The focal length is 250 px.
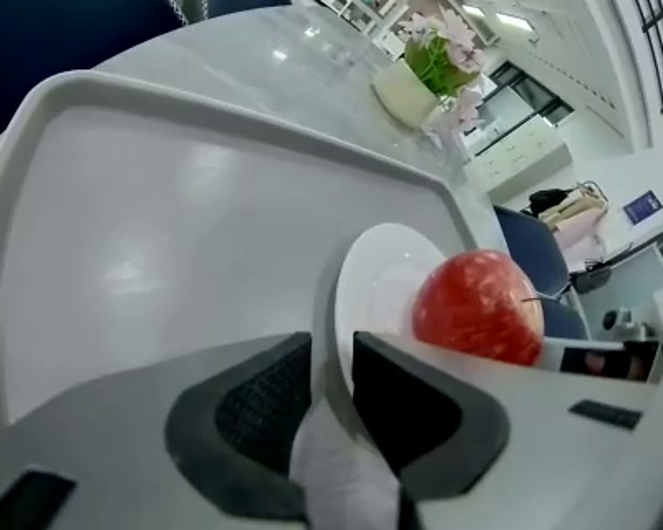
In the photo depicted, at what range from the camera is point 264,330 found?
11.2 centimetres

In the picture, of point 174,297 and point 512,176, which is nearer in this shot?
point 174,297

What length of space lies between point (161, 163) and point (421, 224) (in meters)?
0.224

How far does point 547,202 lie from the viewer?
97.35 inches

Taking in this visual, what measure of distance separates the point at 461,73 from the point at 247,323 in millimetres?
443

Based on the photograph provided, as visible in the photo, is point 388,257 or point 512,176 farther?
point 512,176

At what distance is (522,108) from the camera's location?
3.314 m

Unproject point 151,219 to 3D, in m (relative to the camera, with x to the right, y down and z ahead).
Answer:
(-0.078, -0.017, 0.094)

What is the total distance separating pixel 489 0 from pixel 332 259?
227.28 inches

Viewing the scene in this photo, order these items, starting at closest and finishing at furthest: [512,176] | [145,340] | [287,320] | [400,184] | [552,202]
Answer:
[145,340]
[287,320]
[400,184]
[552,202]
[512,176]

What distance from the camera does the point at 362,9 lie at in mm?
1447

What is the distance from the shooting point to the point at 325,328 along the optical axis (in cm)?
13.2

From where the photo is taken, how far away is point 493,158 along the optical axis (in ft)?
11.391

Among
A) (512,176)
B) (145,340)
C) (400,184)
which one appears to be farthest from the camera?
(512,176)

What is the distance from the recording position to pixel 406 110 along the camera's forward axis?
356 mm

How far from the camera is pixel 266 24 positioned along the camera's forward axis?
252 mm

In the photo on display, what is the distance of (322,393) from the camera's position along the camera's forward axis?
11.8 cm

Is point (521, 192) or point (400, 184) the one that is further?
point (521, 192)

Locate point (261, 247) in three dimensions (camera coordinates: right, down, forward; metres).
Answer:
(-0.036, -0.008, 0.125)

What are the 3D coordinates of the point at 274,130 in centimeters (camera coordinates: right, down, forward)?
(-3.8, -8.6, 14.4)

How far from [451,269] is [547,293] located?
2.402 feet

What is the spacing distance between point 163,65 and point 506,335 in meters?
0.287

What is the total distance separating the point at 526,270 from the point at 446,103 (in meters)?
0.606
